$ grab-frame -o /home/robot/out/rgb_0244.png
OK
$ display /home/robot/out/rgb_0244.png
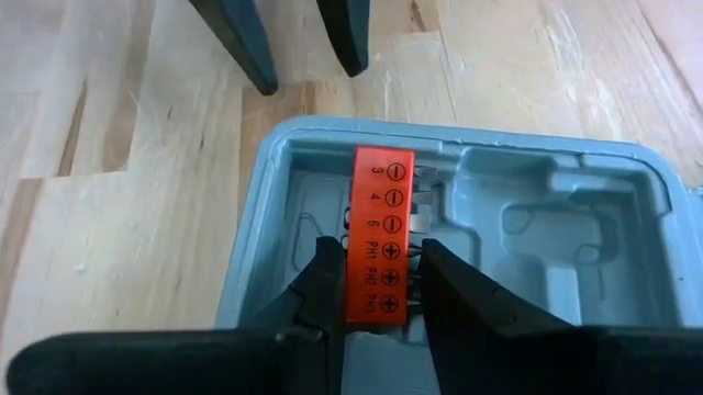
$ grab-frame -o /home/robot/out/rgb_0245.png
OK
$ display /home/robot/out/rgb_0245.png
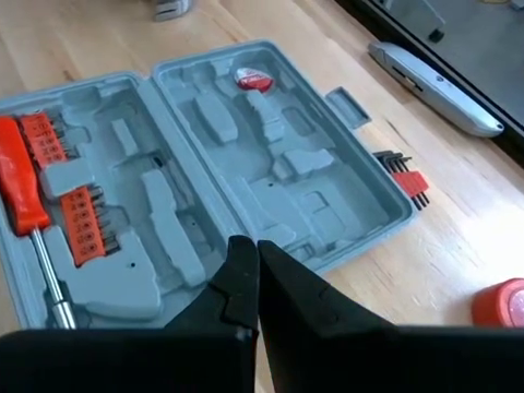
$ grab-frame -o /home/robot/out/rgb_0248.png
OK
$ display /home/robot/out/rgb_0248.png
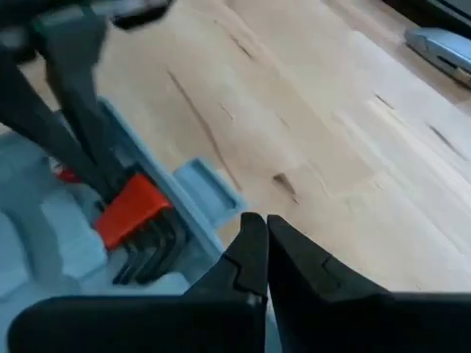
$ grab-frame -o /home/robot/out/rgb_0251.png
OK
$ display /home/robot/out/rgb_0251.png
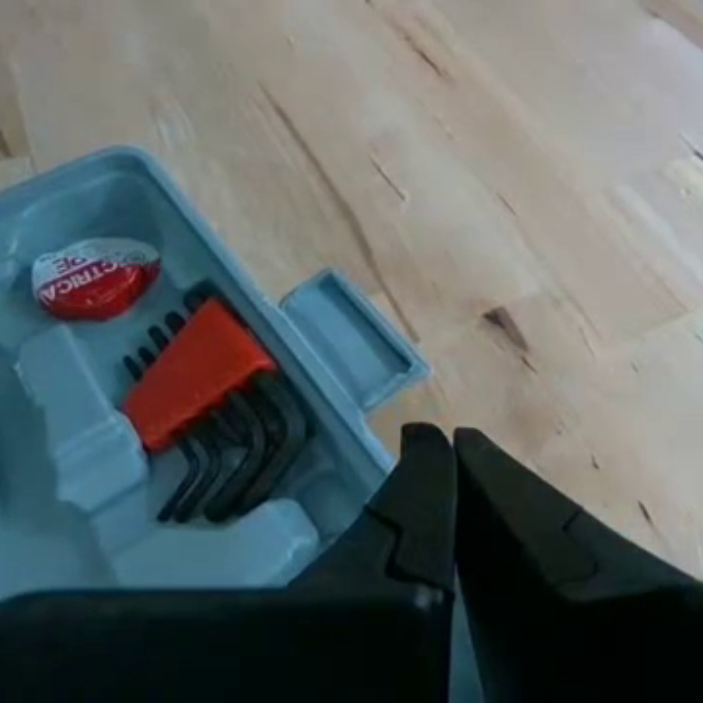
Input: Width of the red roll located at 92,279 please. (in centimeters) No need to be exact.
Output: 3 cm
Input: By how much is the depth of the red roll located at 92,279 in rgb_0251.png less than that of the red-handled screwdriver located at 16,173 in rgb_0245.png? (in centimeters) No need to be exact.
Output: 5 cm
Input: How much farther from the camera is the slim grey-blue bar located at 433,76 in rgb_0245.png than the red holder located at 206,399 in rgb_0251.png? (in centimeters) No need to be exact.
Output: 20 cm
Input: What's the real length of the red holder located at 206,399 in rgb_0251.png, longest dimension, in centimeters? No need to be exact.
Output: 4 cm
